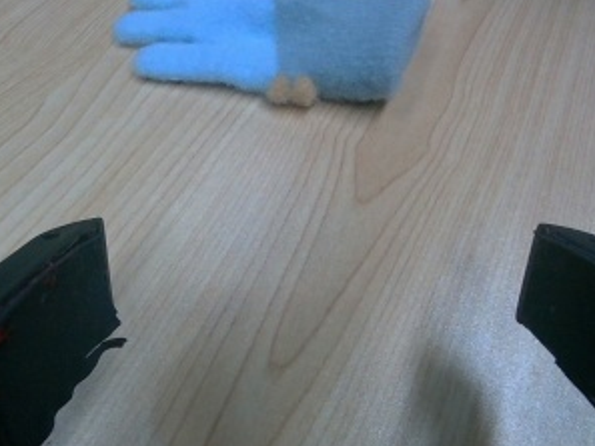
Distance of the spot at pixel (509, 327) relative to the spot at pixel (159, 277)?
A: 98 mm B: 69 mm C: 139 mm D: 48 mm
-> A: 98 mm
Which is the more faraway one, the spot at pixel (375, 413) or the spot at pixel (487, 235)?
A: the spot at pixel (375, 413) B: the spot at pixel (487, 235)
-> B: the spot at pixel (487, 235)
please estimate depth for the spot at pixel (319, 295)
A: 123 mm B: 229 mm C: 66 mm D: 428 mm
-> A: 123 mm
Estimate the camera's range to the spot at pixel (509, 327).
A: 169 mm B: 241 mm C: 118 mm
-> C: 118 mm
